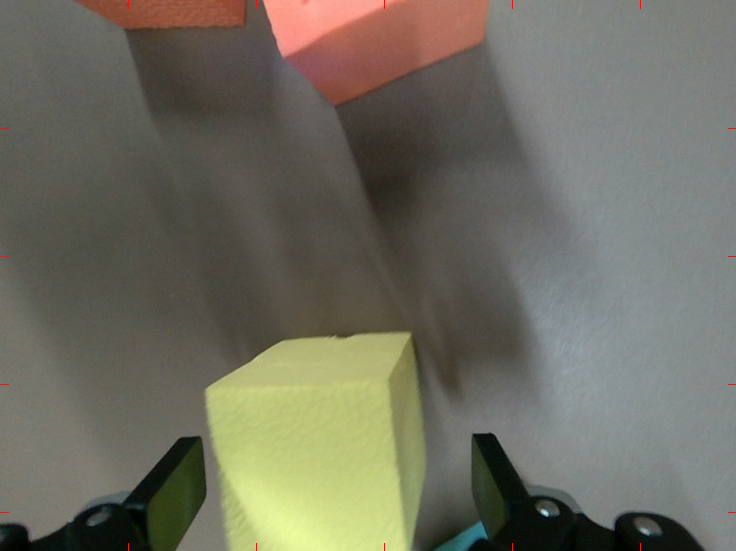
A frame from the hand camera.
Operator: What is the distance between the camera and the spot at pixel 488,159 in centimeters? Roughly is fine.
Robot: 17 centimeters
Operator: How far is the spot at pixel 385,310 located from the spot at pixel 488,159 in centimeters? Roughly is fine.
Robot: 7 centimeters
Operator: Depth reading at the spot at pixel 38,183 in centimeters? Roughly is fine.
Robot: 21 centimeters
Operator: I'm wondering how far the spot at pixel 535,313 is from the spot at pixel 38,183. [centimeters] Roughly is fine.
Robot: 23 centimeters
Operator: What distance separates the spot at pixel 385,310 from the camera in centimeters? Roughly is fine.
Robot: 19 centimeters
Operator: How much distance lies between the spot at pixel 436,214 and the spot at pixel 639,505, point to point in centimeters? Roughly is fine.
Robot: 14 centimeters
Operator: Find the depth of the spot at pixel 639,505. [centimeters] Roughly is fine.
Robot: 18 centimeters
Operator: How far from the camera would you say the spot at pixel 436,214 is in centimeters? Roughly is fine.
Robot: 18 centimeters
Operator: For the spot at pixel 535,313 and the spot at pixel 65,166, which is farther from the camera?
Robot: the spot at pixel 65,166
